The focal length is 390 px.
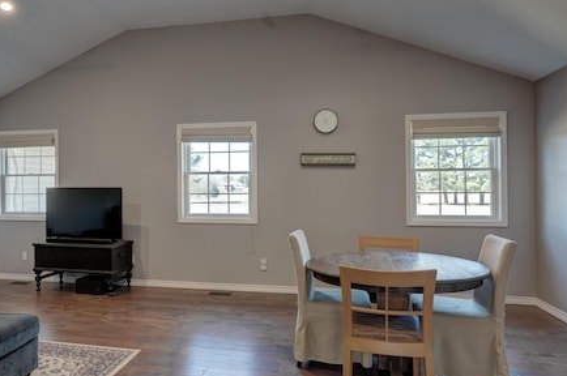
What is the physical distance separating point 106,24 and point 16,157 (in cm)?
246

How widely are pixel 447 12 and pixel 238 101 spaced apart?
2.51 metres

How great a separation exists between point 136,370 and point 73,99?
4.12m

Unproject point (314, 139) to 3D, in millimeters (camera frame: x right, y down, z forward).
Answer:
(361, -613, 5007)

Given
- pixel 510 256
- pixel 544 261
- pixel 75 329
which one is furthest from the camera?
pixel 544 261

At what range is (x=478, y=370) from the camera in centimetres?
269

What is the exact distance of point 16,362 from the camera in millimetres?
2404

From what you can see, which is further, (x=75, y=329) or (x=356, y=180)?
(x=356, y=180)

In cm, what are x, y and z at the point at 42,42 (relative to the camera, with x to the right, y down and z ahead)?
(-307, -185, 473)

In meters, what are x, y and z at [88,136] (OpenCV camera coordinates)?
(-2.77, -0.73, 5.31)

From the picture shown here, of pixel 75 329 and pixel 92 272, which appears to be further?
pixel 92 272

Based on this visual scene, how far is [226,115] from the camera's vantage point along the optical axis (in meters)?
5.12

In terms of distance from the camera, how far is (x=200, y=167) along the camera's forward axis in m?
5.24

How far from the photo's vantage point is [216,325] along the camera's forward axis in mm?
3737

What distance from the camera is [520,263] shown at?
4771 mm

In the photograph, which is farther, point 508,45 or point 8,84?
point 8,84

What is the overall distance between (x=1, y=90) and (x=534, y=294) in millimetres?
7381

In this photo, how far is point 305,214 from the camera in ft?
16.4

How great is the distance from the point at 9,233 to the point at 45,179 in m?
0.96

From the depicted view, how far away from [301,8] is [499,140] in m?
2.82

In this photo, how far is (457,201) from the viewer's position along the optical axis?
4.93m

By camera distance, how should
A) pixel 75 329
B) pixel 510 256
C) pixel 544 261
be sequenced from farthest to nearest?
pixel 544 261 → pixel 75 329 → pixel 510 256

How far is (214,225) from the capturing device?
512 cm
